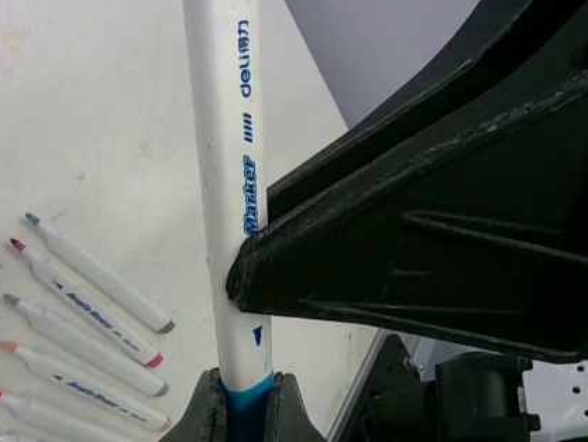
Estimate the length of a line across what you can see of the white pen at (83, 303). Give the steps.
Physical size ≈ 11.4 cm
Edges: (9, 240), (156, 365)
Apparent size = √((156 - 9)² + (365 - 240)²) = 193 px
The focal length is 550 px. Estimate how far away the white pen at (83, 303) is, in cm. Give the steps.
Depth = focal length · physical size / apparent size = 550 · 11.4 / 193 = 32.5 cm
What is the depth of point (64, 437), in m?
0.29
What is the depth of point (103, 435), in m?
0.31
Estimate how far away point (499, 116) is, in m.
0.10
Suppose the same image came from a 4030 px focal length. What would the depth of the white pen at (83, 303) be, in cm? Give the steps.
Depth = focal length · physical size / apparent size = 4030 · 11.4 / 193 = 238.0 cm
